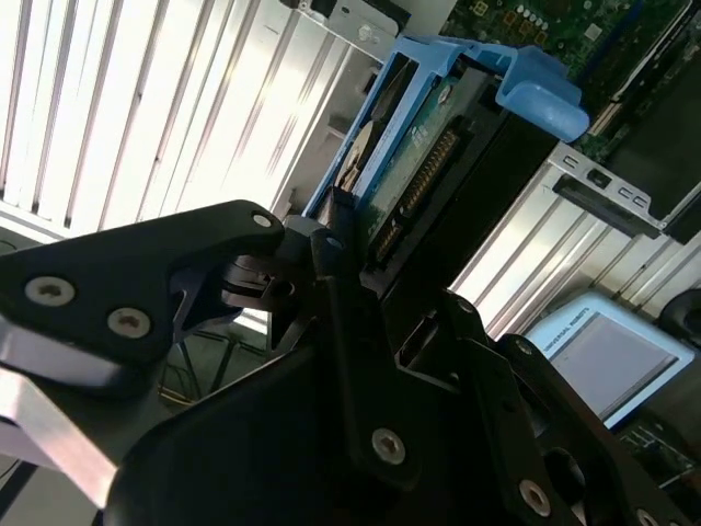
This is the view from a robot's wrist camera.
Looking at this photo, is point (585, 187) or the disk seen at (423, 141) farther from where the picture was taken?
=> point (585, 187)
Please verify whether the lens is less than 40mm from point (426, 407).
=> no
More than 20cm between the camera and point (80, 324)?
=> no
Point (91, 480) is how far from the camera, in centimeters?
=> approx. 6.1cm
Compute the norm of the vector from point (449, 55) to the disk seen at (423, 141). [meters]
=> approx. 0.028m
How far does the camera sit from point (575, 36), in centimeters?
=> approx. 41.6cm
